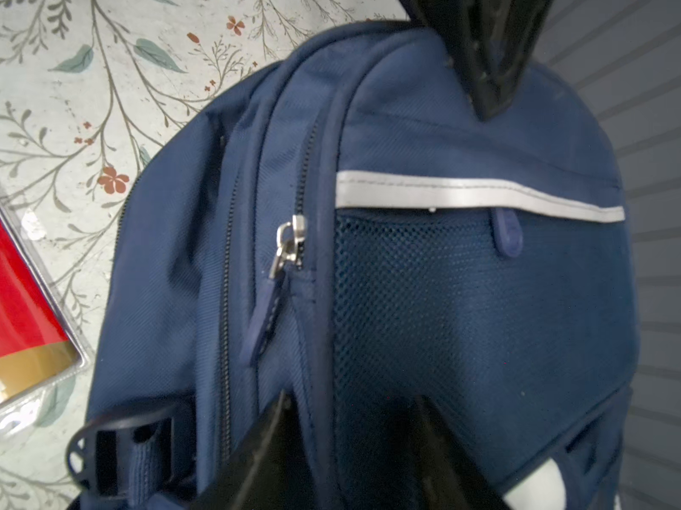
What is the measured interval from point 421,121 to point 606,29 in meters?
0.52

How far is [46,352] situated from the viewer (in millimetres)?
156

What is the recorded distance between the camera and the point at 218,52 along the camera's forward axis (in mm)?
219

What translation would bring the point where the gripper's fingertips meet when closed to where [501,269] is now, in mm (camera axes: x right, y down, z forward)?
(61, -43, 16)

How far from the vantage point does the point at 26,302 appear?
0.15 m

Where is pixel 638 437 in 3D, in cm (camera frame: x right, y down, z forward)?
(42.3, 24.2, 39.3)

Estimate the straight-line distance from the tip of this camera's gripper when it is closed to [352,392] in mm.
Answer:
25

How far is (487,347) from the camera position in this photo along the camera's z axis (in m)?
0.10

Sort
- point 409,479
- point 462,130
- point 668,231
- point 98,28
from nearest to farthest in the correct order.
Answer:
point 409,479
point 462,130
point 98,28
point 668,231

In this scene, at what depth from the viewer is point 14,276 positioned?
0.507 ft

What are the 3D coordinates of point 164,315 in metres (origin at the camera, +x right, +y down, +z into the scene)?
(-0.075, 0.024, 0.127)

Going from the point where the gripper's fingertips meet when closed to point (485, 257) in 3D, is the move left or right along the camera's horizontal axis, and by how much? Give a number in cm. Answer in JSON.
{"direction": "right", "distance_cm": 5.2}

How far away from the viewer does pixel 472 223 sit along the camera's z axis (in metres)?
0.10

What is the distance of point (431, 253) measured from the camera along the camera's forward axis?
0.09 m

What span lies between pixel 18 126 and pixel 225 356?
7.20 inches

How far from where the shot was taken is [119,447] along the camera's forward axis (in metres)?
0.12

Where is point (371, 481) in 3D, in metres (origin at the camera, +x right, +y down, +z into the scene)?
(0.008, 0.056, 0.077)

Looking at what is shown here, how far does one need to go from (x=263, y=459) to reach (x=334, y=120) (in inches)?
3.19

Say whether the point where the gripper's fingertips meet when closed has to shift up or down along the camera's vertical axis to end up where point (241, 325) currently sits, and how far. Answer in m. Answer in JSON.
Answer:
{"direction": "up", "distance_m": 0.027}

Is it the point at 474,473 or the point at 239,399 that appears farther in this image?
the point at 239,399

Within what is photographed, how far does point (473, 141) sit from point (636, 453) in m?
0.56

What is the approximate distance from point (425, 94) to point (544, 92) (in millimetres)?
89

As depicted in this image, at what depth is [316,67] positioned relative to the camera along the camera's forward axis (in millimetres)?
101

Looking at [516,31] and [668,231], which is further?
[668,231]

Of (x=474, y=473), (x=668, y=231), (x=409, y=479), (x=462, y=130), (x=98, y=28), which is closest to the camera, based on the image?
(x=474, y=473)

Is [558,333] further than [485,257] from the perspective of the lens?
Yes

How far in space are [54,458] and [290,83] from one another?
208 mm
